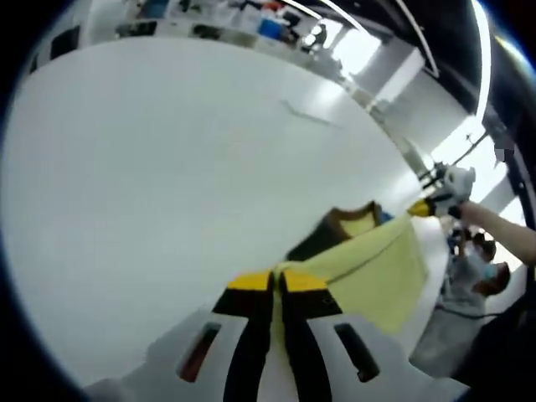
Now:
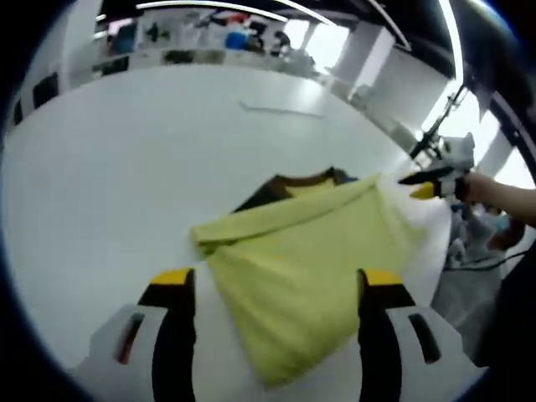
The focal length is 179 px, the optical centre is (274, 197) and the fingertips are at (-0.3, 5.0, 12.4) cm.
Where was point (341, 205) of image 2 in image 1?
[384, 248]
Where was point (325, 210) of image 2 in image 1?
[375, 254]
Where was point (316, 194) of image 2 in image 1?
[368, 235]
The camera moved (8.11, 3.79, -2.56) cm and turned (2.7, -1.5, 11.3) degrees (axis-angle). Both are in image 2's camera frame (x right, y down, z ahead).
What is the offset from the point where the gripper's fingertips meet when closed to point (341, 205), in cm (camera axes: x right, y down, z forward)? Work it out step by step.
In image 1: (384, 248)
Lens distortion: too large to triangulate
Depth by eye ≈ 25.7 cm
Right of the camera ≈ 10.0 cm
Down from the camera ≈ 1.3 cm
Offset = (right, down, depth) - fingertips = (10.0, 1.3, 25.7) - (-0.3, 5.0, 12.4) = (10.3, -3.7, 13.3) cm
Between the fingers? no
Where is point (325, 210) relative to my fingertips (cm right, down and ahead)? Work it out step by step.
In image 1: (375, 254)
Lens distortion: too large to triangulate
Depth by eye ≈ 23.9 cm
Right of the camera ≈ 7.0 cm
Down from the camera ≈ 1.9 cm
Offset = (right, down, depth) - fingertips = (7.0, 1.9, 23.9) - (-0.3, 5.0, 12.4) = (7.3, -3.1, 11.5) cm
Between the fingers? no
